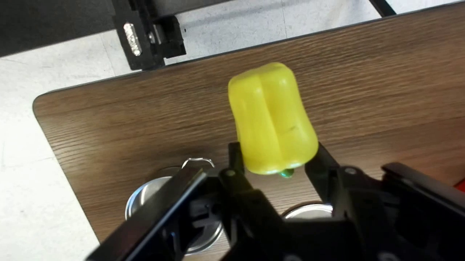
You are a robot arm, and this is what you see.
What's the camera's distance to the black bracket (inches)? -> 8.5 in
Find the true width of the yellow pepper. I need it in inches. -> 1.6 in
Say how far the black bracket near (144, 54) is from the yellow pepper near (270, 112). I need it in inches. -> 5.0 in
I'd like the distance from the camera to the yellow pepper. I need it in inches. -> 5.8 in
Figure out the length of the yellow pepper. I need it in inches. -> 2.6 in
